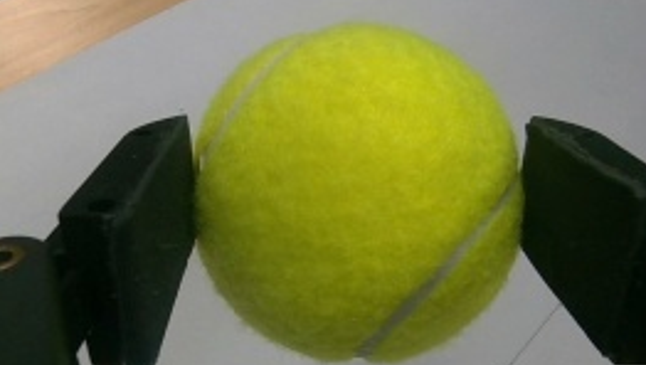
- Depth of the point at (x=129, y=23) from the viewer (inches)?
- Roughly 15.2 in.
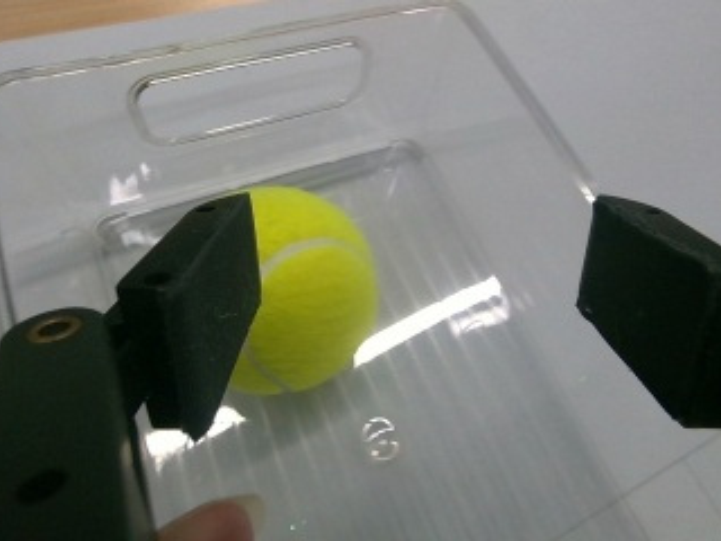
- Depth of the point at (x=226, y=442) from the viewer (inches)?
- Roughly 6.8 in.
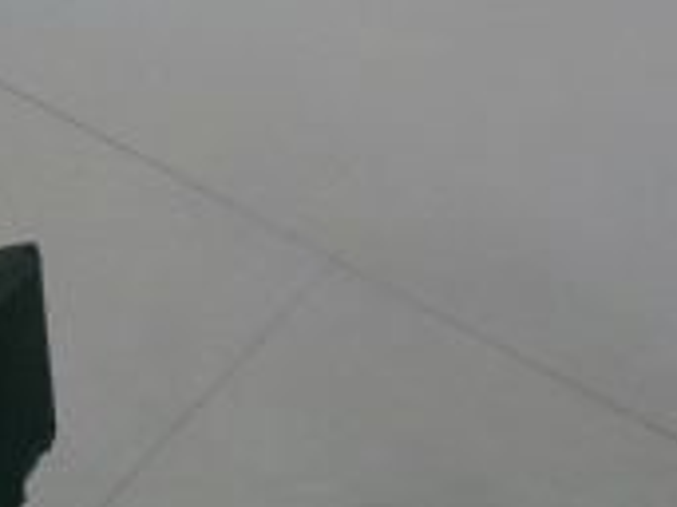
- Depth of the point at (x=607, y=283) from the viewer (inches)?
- Roughly 7.1 in.
